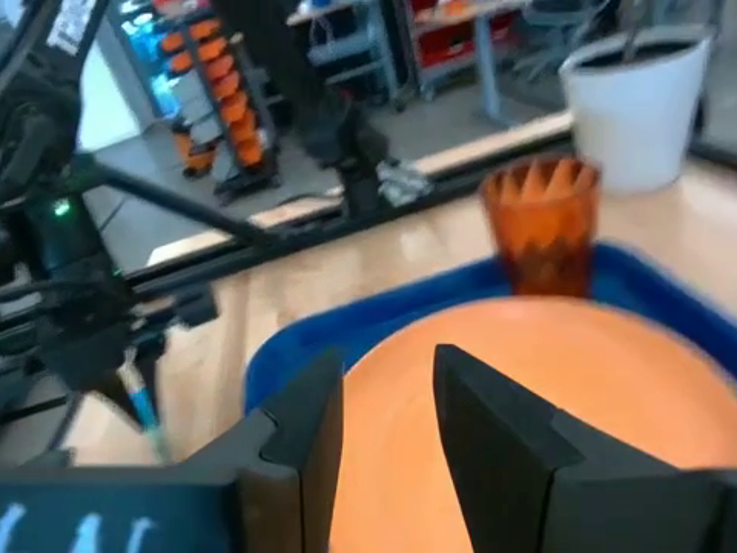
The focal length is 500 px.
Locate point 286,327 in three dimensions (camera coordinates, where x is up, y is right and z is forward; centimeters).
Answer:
(-4.9, -7.9, 46.8)

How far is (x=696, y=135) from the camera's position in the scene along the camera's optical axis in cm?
58.2

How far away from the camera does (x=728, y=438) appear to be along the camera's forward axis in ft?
0.86

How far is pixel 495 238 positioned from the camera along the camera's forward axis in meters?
0.40

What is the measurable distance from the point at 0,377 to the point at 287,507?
0.39 meters

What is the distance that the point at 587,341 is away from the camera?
350 mm

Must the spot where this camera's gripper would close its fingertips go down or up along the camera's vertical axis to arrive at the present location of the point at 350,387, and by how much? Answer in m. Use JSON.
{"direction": "down", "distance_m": 0.063}

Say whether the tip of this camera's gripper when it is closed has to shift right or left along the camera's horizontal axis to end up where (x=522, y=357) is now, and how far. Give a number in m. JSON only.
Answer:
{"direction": "right", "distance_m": 0.108}

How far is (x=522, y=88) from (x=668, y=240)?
11.844 feet

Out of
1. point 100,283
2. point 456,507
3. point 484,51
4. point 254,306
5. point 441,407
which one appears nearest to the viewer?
point 441,407

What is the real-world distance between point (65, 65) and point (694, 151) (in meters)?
0.63

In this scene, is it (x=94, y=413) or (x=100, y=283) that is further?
(x=94, y=413)

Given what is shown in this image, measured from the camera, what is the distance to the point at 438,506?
0.30 metres

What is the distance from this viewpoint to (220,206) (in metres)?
3.22

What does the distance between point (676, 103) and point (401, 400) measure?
0.39 meters

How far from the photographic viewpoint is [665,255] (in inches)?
17.68

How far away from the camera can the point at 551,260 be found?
37.6cm

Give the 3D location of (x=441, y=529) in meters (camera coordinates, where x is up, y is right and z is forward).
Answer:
(-0.145, 0.041, 0.287)

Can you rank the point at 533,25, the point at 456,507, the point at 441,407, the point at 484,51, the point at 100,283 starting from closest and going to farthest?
the point at 441,407 < the point at 456,507 < the point at 100,283 < the point at 484,51 < the point at 533,25

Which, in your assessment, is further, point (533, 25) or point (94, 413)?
point (533, 25)

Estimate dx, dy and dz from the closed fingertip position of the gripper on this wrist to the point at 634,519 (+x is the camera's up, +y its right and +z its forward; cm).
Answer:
(-0.3, 2.0, -6.4)

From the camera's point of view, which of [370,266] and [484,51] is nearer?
[370,266]

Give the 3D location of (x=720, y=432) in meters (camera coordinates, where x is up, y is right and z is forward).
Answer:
(-0.081, 0.183, 0.268)

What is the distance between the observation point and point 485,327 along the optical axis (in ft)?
1.26

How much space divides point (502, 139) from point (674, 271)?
390mm

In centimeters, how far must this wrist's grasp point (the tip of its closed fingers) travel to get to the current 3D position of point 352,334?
36.5

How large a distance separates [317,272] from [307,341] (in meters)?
0.14
